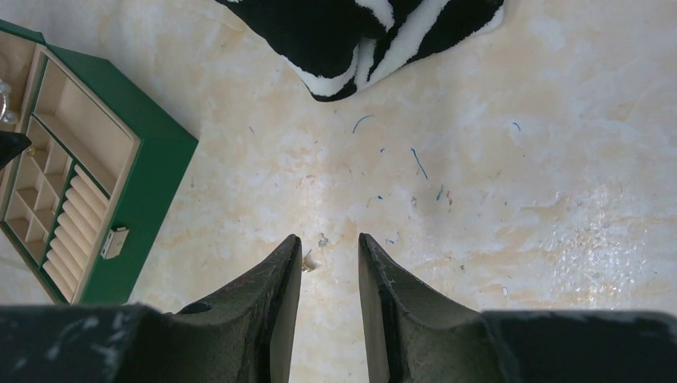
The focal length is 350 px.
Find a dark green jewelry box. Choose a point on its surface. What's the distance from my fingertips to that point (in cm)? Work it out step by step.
Where the fingertips would meet: at (329, 241), depth ≈ 14.9 cm
Dark green jewelry box: at (90, 183), depth ≈ 32.7 cm
Ahead = object depth - fingertip depth = 32.7 - 14.9 = 17.8 cm
Right of the fingertips ≈ -23.4 cm
Down from the fingertips ≈ -3.0 cm
Distance = √(ahead² + right² + down²) = √(17.8² + (-23.4)² + (-3.0)²) = 29.6 cm
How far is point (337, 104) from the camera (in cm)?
27.1
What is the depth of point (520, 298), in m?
0.225
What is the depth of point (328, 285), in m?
0.287
